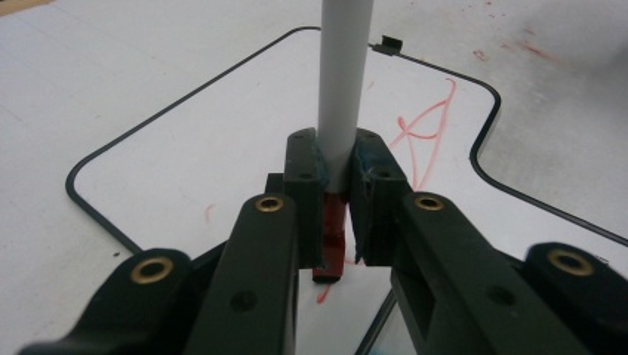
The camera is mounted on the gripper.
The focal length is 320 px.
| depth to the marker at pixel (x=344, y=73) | 86 millimetres |
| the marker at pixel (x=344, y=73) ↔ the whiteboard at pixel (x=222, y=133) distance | 108 millimetres |
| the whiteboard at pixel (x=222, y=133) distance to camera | 177 millimetres |
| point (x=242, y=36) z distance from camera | 256 millimetres |
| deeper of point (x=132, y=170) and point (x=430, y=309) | point (x=132, y=170) |
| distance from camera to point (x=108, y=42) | 247 millimetres |
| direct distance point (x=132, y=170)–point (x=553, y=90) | 261 millimetres |
